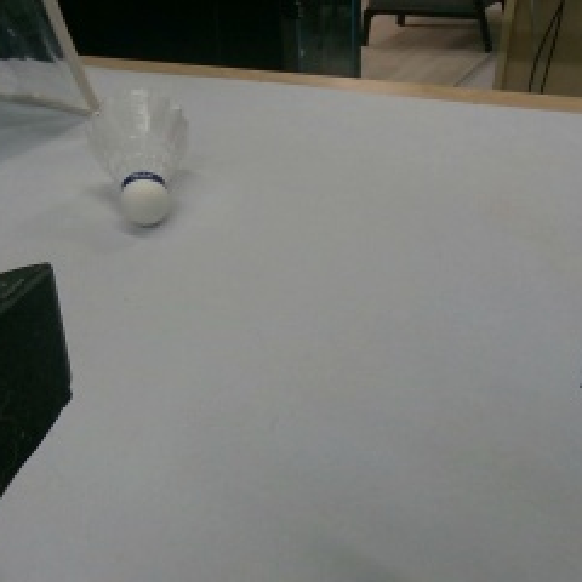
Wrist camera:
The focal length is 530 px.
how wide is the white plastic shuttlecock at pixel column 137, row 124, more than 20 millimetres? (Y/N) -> Y
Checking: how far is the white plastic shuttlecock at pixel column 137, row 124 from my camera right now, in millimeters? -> 304
